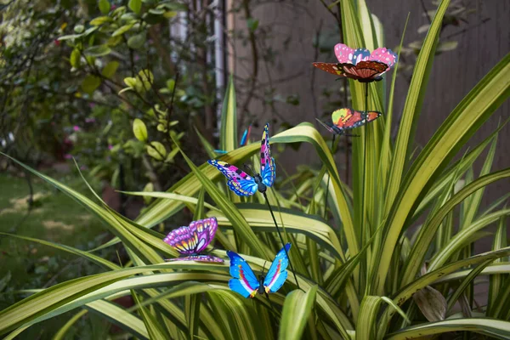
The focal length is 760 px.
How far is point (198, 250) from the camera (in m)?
0.80
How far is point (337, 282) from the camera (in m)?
0.89
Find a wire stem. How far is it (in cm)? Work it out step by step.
Pixel: (365, 169)
Endpoints: (359, 283), (366, 82)
Size in the image = sqrt((366 - 359)^2 + (283 - 82)^2) = 201 px
True size: about 24.2 cm
Distance = focal length * true size / size in the image = 760 * 24.2 / 201 = 91.5 cm
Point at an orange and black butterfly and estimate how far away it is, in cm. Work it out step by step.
Pixel: (359, 63)
Endpoints: (314, 65), (395, 62)
Size in the image = sqrt((395 - 314)^2 + (65 - 62)^2) = 81 px
True size: about 8.5 cm
Distance = focal length * true size / size in the image = 760 * 8.5 / 81 = 79.8 cm
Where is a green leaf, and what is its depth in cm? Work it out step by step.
Pixel: (230, 212)
Endpoints: (178, 146), (268, 259)
Size in the image = sqrt((268 - 178)^2 + (259 - 146)^2) = 144 px
True size: about 16.3 cm
Distance = focal length * true size / size in the image = 760 * 16.3 / 144 = 86.0 cm
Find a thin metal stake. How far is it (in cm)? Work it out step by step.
Pixel: (281, 239)
Endpoints: (263, 192), (299, 288)
Size in the image = sqrt((299 - 263)^2 + (288 - 192)^2) = 103 px
True size: about 9.8 cm
Distance = focal length * true size / size in the image = 760 * 9.8 / 103 = 72.3 cm
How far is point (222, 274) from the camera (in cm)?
81.4
